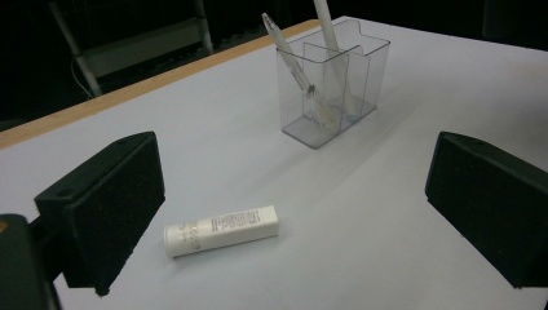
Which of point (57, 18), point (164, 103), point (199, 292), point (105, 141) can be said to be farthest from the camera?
point (57, 18)

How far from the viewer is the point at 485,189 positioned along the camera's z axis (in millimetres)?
74

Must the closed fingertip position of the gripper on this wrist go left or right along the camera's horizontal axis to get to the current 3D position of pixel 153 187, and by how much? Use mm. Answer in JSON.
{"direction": "left", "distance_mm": 42}

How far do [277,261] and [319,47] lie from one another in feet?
0.708

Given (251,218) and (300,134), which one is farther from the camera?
(300,134)

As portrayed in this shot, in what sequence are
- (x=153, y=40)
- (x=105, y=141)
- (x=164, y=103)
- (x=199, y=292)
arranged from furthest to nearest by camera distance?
(x=153, y=40) > (x=164, y=103) > (x=105, y=141) > (x=199, y=292)

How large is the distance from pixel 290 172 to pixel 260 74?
9.64 inches

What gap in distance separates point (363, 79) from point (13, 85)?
1.828 metres

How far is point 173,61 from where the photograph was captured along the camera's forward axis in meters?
2.010

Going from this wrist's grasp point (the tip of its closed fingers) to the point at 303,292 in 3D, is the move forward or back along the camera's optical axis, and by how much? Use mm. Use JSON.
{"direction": "forward", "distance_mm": 86}

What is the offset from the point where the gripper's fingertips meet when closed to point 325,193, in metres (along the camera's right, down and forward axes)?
(0.039, 0.034, 0.156)

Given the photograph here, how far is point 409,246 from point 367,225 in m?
0.034

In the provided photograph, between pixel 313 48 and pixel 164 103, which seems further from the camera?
pixel 164 103

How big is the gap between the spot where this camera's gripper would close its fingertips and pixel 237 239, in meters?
0.135

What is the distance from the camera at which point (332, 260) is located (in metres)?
0.215

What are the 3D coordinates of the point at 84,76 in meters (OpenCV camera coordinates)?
(-1.018, -0.421, 1.495)

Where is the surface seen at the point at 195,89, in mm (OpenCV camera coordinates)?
(-125, -105, 448)

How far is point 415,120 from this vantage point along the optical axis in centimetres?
34.7

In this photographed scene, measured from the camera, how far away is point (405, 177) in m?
0.276

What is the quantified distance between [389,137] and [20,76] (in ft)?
5.979

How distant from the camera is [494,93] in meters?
0.383

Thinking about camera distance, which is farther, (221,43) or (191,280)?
(221,43)

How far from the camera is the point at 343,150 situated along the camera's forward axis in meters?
0.312

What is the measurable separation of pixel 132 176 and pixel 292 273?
0.173 meters

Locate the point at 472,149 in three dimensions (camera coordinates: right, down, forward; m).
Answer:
(0.055, -0.002, 0.078)

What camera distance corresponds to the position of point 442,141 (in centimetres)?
8.7

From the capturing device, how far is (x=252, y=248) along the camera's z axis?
227mm
